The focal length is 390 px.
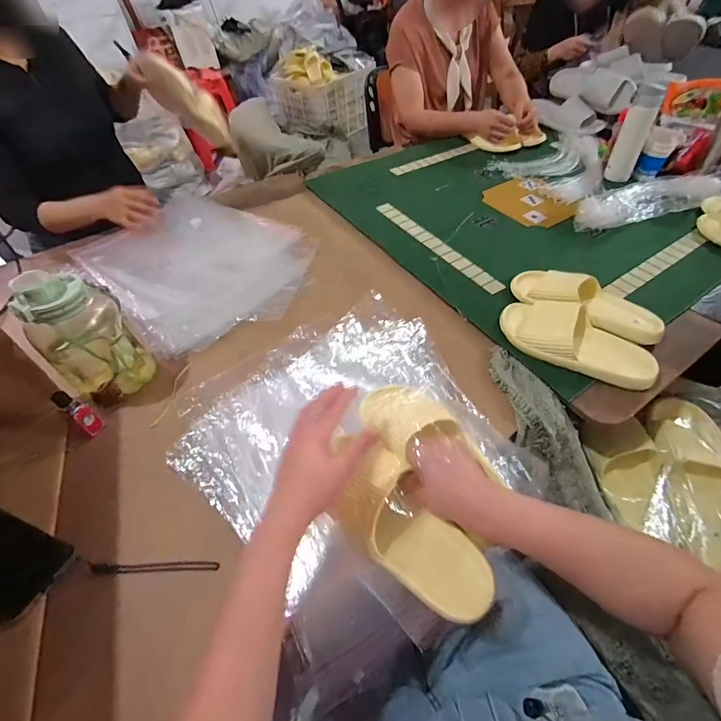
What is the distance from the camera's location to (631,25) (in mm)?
1082

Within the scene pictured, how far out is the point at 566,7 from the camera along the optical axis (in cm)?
144.3

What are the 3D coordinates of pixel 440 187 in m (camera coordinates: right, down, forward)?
(0.213, -0.458, 0.972)

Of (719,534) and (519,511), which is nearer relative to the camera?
(519,511)

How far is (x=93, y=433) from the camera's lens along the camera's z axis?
1.960 ft

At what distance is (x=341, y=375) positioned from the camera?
0.625 meters

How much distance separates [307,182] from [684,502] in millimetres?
1092

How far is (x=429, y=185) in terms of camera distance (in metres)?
0.995

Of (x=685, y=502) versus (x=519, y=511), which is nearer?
(x=519, y=511)

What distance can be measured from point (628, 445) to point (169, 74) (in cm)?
122.5

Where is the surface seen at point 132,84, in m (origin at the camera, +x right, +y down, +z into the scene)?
(-0.602, -0.736, 1.011)

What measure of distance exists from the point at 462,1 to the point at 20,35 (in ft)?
3.748

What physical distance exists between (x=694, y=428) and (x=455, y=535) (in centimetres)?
44.7

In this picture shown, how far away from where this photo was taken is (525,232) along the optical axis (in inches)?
34.16

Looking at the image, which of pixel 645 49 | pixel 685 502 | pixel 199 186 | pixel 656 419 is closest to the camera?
pixel 685 502

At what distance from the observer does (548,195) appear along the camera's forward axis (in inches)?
37.21

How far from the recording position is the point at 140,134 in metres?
2.052

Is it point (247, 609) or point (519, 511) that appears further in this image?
point (519, 511)

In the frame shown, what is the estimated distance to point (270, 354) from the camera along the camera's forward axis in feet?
2.198

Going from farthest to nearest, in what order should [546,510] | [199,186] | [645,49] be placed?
1. [199,186]
2. [645,49]
3. [546,510]

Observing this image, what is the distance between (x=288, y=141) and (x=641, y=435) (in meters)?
1.205

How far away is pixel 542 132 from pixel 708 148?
1.417 feet

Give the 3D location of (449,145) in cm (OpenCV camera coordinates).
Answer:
(29.0, -69.9, 117.9)
